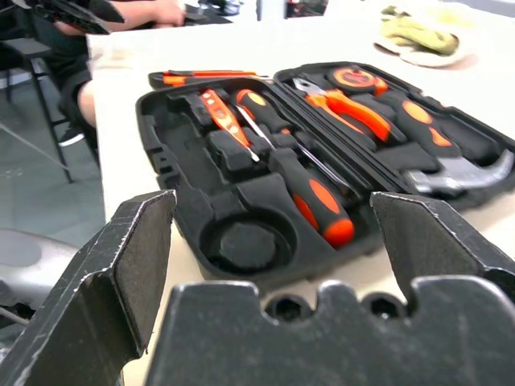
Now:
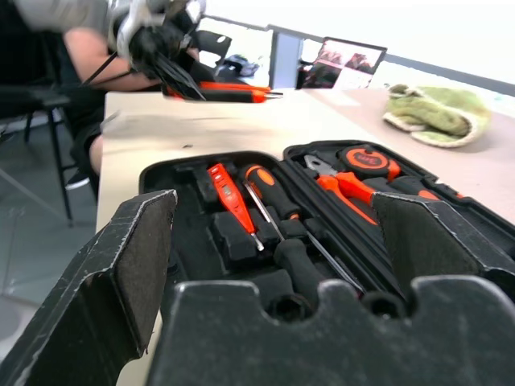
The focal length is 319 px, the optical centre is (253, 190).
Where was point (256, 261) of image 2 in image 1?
[252, 172]
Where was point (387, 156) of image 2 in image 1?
[374, 74]
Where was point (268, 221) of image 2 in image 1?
[261, 136]
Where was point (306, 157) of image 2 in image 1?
[296, 79]
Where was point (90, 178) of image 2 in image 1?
[84, 133]
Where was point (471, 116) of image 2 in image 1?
[460, 32]
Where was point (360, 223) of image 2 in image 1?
[347, 132]
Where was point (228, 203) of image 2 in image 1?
[223, 123]
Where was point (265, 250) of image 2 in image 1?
[260, 161]
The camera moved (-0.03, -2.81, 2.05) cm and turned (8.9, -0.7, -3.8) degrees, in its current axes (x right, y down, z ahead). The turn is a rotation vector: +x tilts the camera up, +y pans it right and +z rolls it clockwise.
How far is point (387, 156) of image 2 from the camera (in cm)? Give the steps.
Same point in image 1: (374, 74)
Lens distortion: small
Corrected for the turn = (374, 74) rotated by (-8.9, 0.7, 3.8) degrees = (379, 135)
Shift in y = 135 - 156 = -21 px
Pixels from centre = 135 - 190 = -55 px
Depth = (focal length × move down - pixels from centre × move ahead) / shift = (319 × (-2.81) - (-55) × 2.05) / (-21) = (-896.39 - (-112.75)) / (-21) = -783.64 / (-21) = 37.3 cm
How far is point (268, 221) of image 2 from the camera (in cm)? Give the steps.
Same point in image 1: (261, 136)
Lens distortion: small
Corrected for the turn = (261, 136) rotated by (-8.9, 0.7, 3.8) degrees = (267, 187)
Shift in y = 187 - 221 = -34 px
Pixels from centre = 187 - 190 = -3 px
Depth = (focal length × move down - pixels from centre × move ahead) / shift = (319 × (-2.81) - (-3) × 2.05) / (-34) = (-896.39 - (-6.15)) / (-34) = -890.24 / (-34) = 26.2 cm
